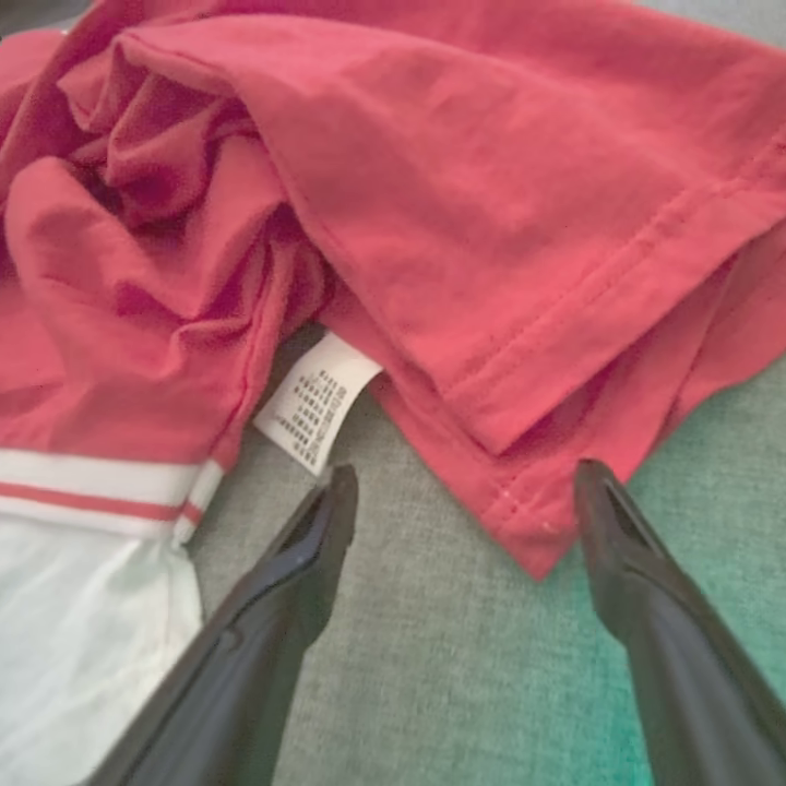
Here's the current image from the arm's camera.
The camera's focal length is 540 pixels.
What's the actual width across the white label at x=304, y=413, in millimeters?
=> 32 mm
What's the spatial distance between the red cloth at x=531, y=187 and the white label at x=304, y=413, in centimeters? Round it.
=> 8 cm
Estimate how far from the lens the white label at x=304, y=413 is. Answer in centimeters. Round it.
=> 14 cm
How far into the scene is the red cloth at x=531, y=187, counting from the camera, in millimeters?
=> 118 mm
